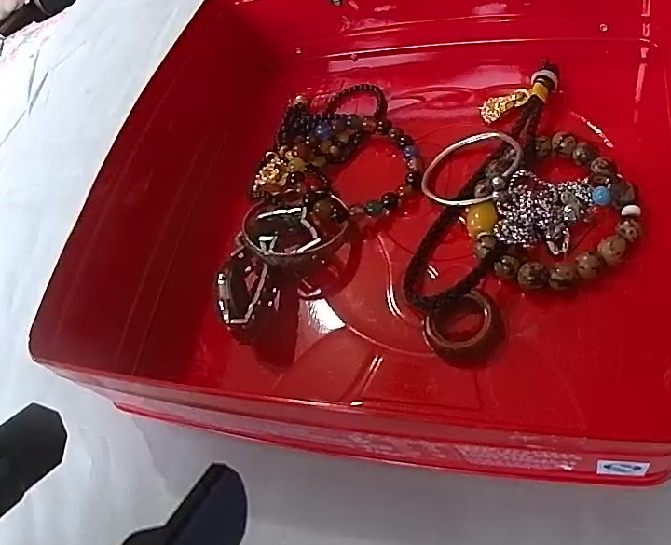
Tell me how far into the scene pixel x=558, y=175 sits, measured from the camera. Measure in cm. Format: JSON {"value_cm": 23.2}
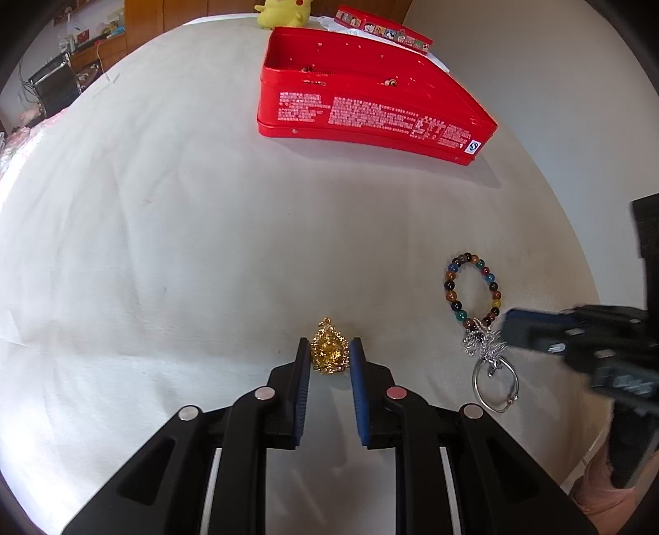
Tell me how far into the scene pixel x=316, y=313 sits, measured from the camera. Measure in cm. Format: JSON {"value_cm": 14.3}
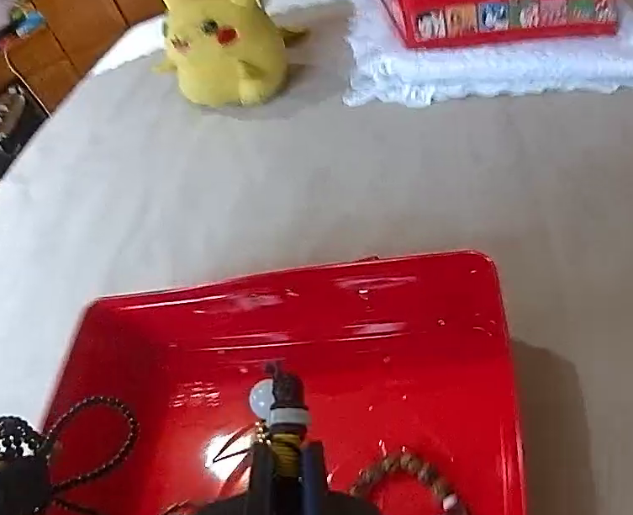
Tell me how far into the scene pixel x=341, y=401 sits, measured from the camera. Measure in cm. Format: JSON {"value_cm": 28.7}
